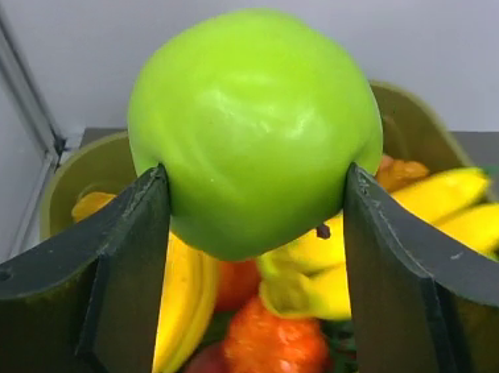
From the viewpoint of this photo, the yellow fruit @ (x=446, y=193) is 366 mm away.
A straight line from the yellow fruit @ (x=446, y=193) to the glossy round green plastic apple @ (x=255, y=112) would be 278 mm long.
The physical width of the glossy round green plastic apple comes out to 64 mm.
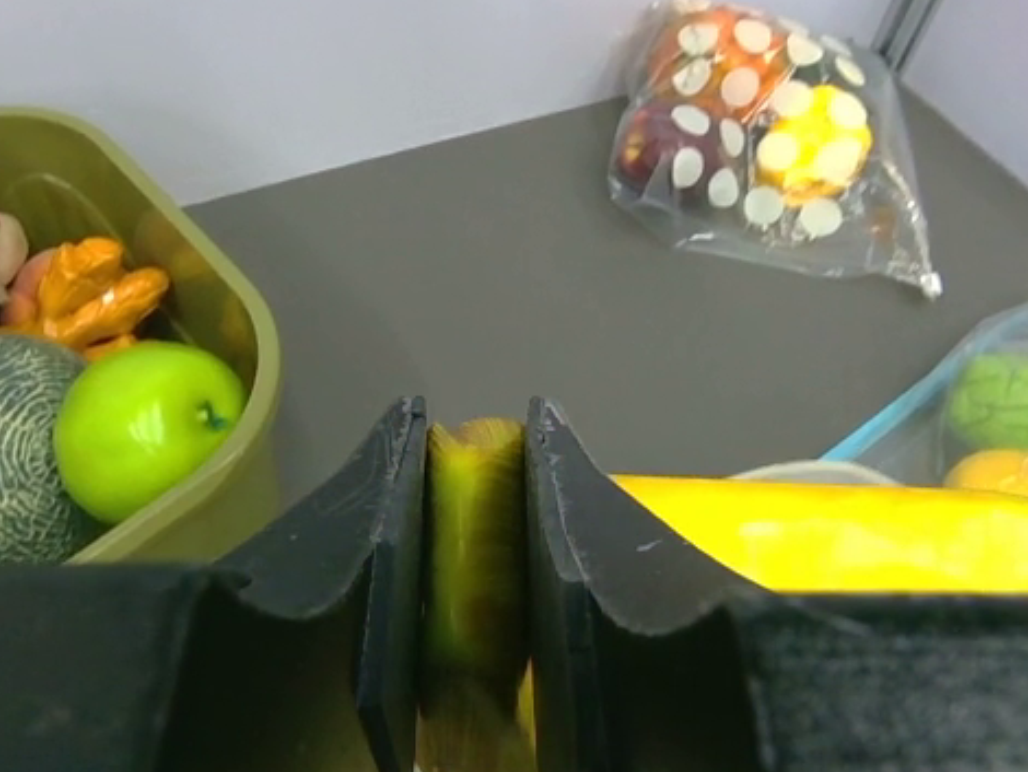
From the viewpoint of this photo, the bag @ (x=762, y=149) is 646 mm away.
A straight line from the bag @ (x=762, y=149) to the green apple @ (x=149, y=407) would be 492 mm long.
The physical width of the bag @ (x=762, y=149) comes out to 225 mm.
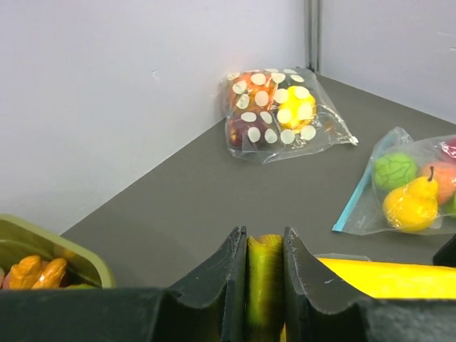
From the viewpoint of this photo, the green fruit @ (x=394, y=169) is 496 mm away.
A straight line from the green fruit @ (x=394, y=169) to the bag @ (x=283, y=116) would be 244 mm long.
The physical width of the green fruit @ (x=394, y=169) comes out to 67 mm.
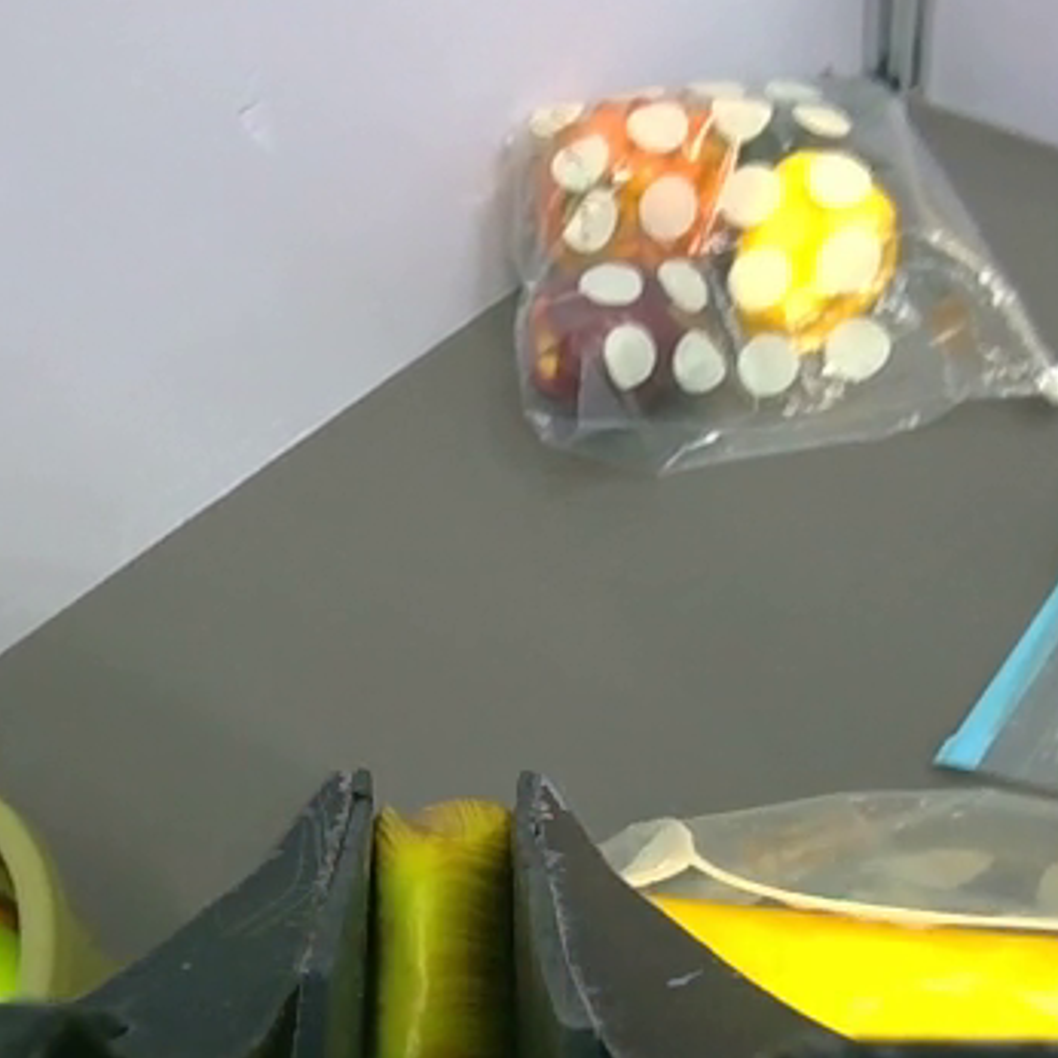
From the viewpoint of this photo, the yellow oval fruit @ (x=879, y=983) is 181 mm away.
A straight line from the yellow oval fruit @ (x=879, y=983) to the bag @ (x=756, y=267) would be 472 mm long.
